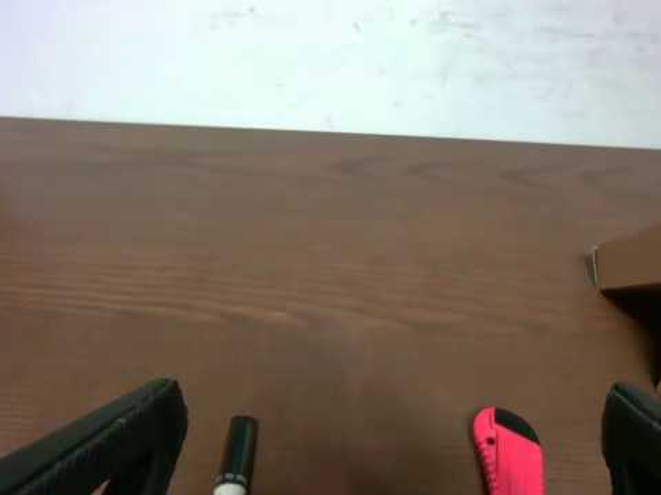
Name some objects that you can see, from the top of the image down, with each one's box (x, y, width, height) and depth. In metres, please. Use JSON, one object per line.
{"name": "red box cutter", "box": [472, 407, 72, 88], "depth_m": 0.234}
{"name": "black marker", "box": [213, 415, 45, 80], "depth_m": 0.223}

